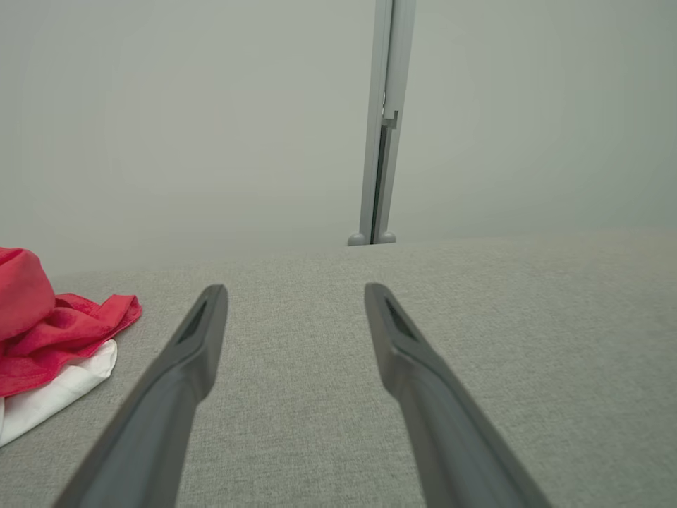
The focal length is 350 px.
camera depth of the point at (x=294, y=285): 367 mm
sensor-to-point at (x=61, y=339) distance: 236 mm
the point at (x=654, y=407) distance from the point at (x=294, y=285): 299 mm
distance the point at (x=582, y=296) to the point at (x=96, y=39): 788 mm
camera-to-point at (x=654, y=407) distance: 240 mm
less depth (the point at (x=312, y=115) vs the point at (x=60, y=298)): the point at (x=60, y=298)
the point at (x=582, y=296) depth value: 359 mm
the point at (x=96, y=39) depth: 548 mm
